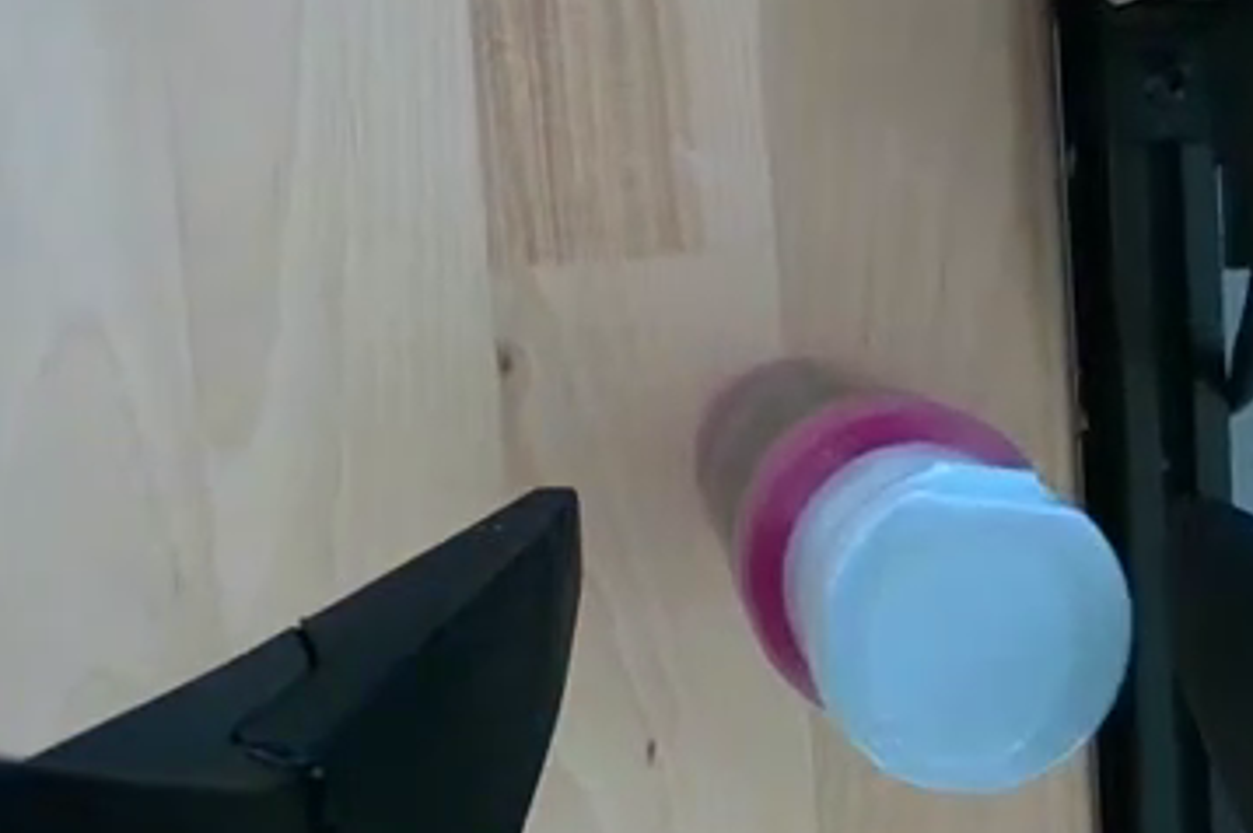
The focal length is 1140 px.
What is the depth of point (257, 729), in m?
0.06
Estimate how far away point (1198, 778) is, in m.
0.20
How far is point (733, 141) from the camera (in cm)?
18.8
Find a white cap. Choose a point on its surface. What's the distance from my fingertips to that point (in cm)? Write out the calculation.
Where the fingertips would meet: at (868, 542), depth ~ 11.0 cm
White cap: at (957, 600), depth ~ 9.3 cm
Ahead = object depth - fingertip depth = 9.3 - 11.0 = -1.7 cm
Right of the fingertips ~ 0.6 cm
Down from the fingertips ~ 0.2 cm
Straight-line distance = sqrt(ahead**2 + right**2 + down**2) = sqrt((-1.7)**2 + 0.6**2 + 0.2**2) = 1.8 cm
